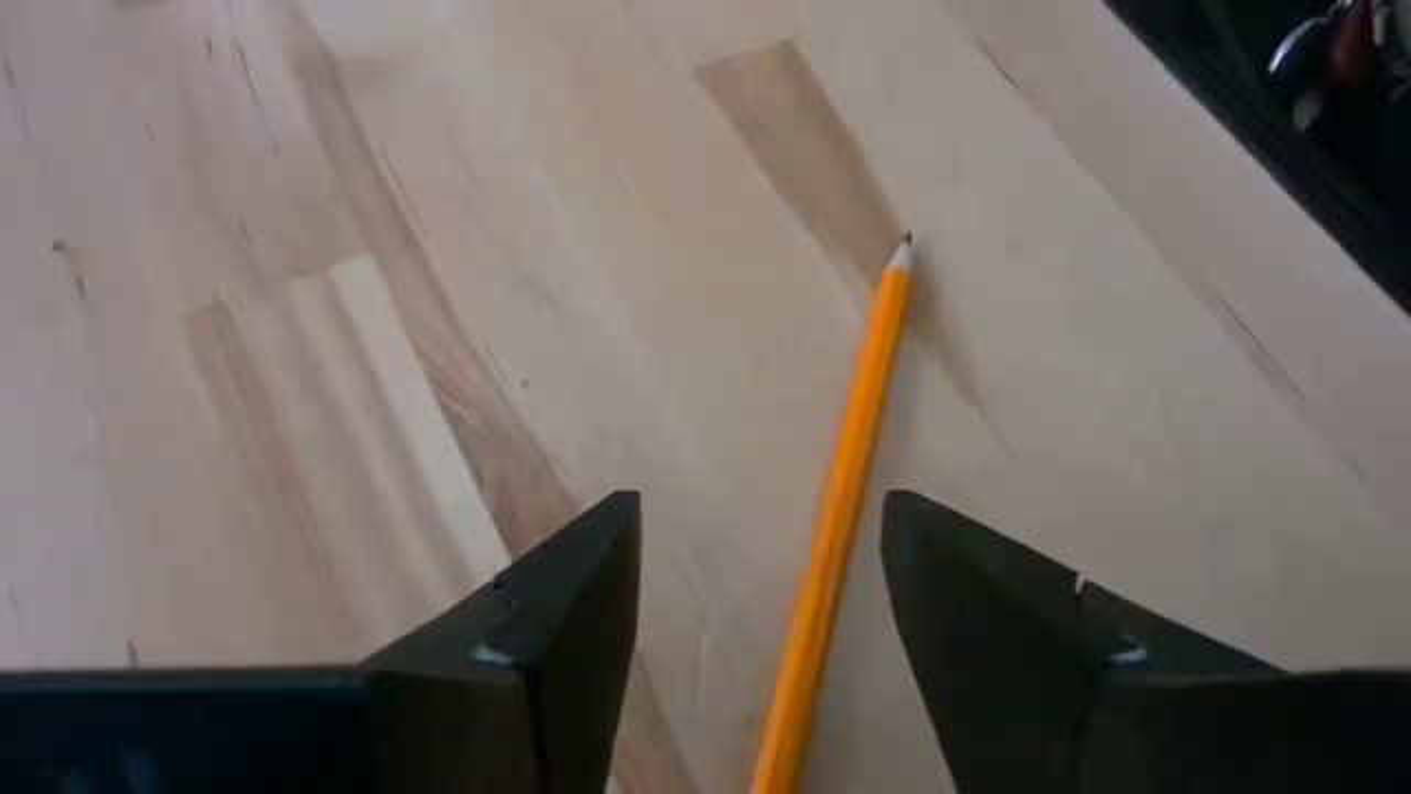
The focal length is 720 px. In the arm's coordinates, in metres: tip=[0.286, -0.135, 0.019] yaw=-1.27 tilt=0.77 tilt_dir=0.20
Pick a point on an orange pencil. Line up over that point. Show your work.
Orange pencil: at (816, 609)
Going straight down, the gripper lands at: (742, 574)
Error right in the picture ≈ 0.016 m
Error up in the picture ≈ -0.007 m
Picture right, in the arm's axes = (cos(yaw), sin(yaw)) = (cos(-1.27), sin(-1.27)) = (0.296, -0.955)
Picture up, in the arm's axes = (-sin(yaw), cos(yaw)) = (0.955, 0.296)
Move = error right × picture right + error up × picture up = 0.016 × (0.296, -0.955) + (-0.007) × (0.955, 0.296) = (-0.002, -0.017) m
Goal = tip + move = (0.286, -0.135) + (-0.002, -0.017) = (0.284, -0.152) m
Length of the move = √((-0.002)² + (-0.017)²) = 0.017 m
Lined up before moving (within 0.02 m)? 0.017 < 0.02, so yes
